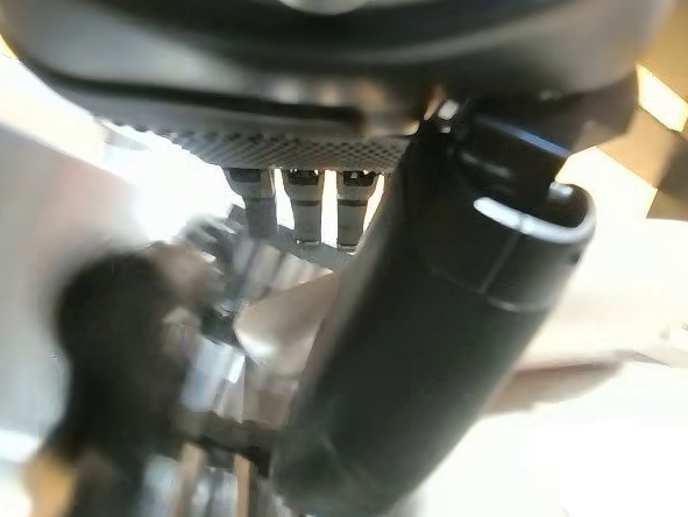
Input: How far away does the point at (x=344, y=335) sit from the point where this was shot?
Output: Its depth is about 63 millimetres.
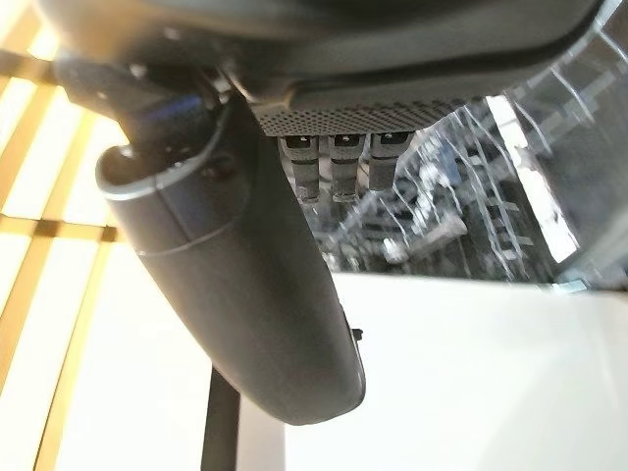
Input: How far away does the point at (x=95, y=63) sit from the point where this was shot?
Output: Its depth is about 46 millimetres.
